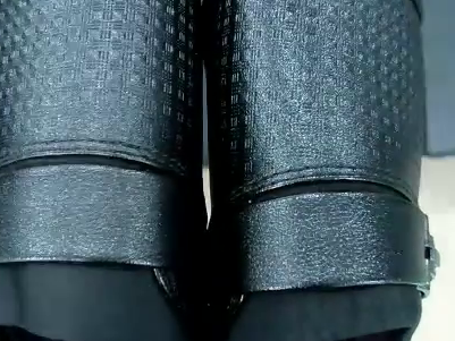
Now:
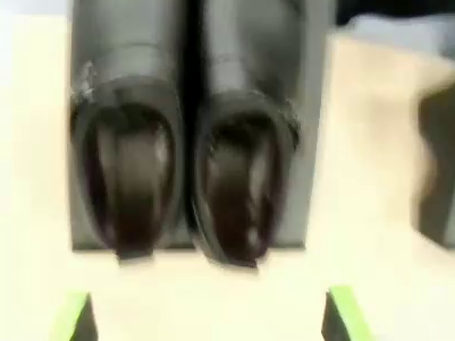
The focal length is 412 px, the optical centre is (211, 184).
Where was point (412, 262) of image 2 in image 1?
hidden
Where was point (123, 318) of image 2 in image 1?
hidden
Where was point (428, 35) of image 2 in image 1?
hidden
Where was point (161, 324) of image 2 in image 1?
hidden
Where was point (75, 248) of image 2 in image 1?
hidden
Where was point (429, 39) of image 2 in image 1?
hidden
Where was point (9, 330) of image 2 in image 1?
out of view
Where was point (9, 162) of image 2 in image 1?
out of view
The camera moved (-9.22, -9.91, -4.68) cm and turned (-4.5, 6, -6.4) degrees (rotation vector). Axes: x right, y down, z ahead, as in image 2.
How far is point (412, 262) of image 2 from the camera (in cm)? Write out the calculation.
In image 1: hidden, so can't triangulate
Estimated depth ≈ 45.3 cm
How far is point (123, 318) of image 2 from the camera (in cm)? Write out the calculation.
In image 1: hidden, so can't triangulate
Estimated depth ≈ 40.8 cm
